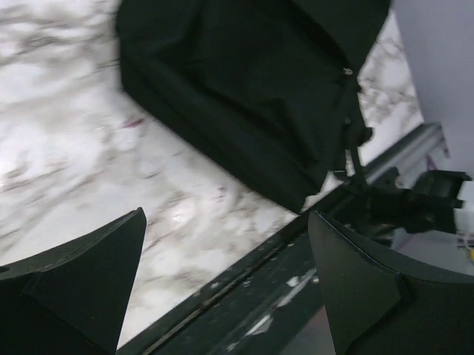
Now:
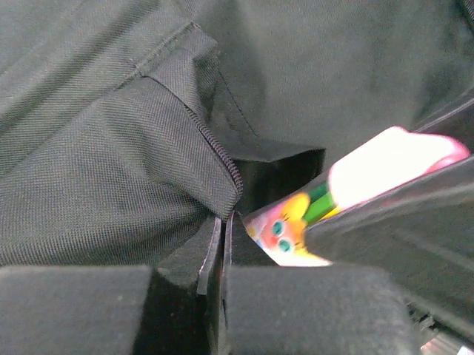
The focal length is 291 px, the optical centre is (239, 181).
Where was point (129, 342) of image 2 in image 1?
on the gripper
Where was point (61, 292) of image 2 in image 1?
on the gripper
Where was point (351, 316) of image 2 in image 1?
on the gripper
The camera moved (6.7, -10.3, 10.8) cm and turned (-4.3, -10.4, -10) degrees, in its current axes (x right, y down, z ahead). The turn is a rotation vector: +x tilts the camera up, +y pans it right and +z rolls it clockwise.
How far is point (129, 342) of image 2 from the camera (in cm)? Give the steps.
Match in image 1: it moves with the camera, so can't triangulate
Depth: about 3.0 cm
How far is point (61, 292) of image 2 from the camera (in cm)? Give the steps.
Match in image 1: it moves with the camera, so can't triangulate
Depth: about 3.2 cm
